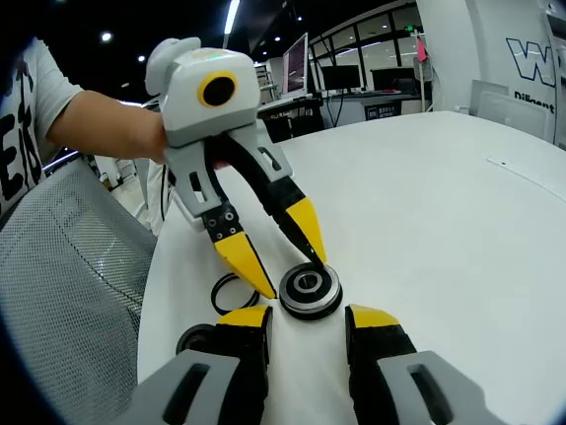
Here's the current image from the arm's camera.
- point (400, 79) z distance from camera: 162.5 cm
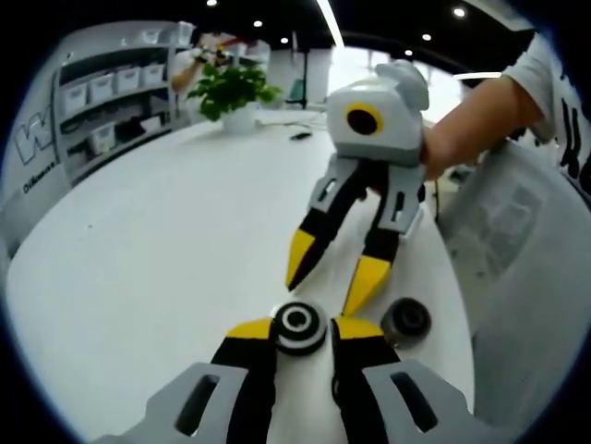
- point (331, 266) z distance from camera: 19.0 cm
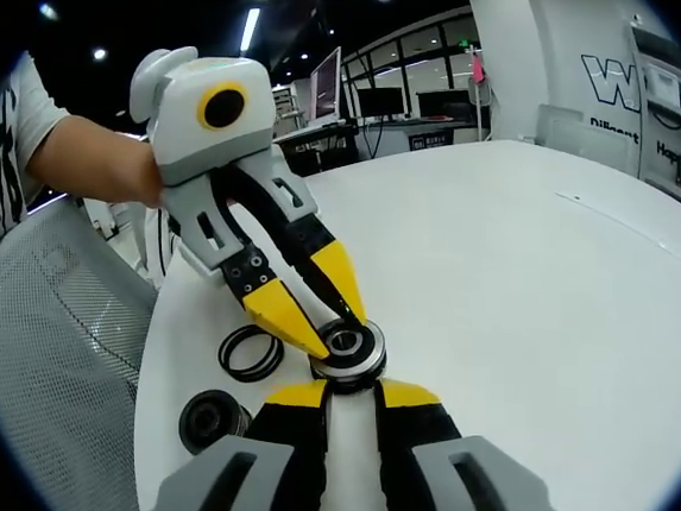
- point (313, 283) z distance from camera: 14.8 cm
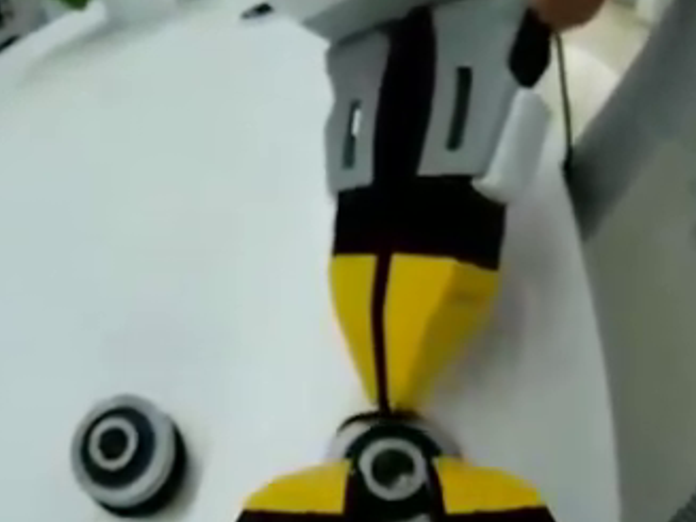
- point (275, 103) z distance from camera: 33.7 cm
